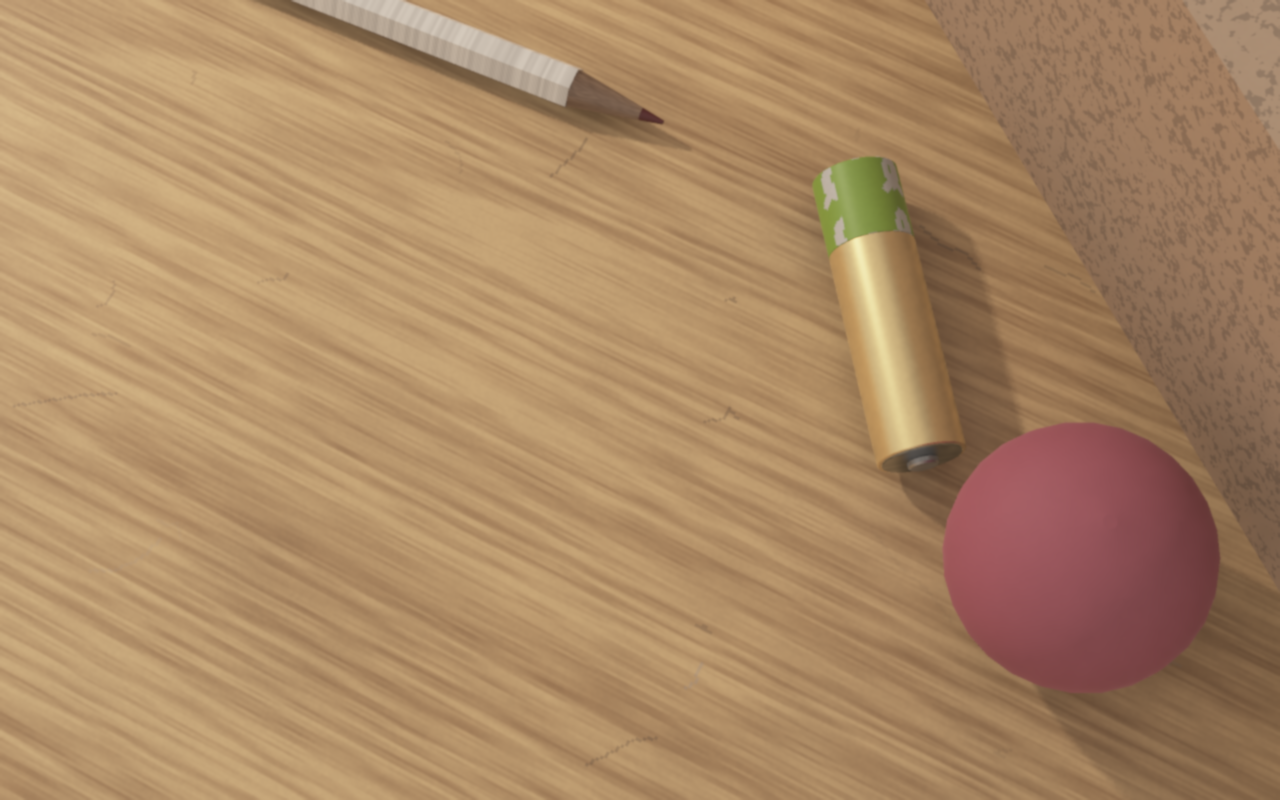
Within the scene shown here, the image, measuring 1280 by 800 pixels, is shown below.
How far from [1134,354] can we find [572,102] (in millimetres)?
103

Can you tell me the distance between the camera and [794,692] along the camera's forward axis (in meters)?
0.296

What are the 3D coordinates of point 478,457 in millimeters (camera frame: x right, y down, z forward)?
(-26, 9, 308)

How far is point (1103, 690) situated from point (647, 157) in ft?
0.384

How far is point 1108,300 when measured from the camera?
315mm

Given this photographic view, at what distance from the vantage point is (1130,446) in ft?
0.892

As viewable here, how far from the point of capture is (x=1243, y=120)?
0.248 metres

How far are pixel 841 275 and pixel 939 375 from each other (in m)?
0.023

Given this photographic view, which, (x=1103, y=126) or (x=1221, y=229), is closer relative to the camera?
(x=1221, y=229)

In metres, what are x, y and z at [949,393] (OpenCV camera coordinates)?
(0.049, -0.001, 0.299)

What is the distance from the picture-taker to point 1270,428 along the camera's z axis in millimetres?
279

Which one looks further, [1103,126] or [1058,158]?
[1058,158]

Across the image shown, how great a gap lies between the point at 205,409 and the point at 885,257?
0.370 feet

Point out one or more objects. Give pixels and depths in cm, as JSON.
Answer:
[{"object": "ball", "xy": [1081, 557], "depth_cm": 26.2}]

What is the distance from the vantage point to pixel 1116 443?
0.272 meters

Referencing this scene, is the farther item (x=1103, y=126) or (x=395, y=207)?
(x=395, y=207)

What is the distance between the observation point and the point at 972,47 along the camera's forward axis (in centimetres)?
32.3

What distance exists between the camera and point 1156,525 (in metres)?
0.264
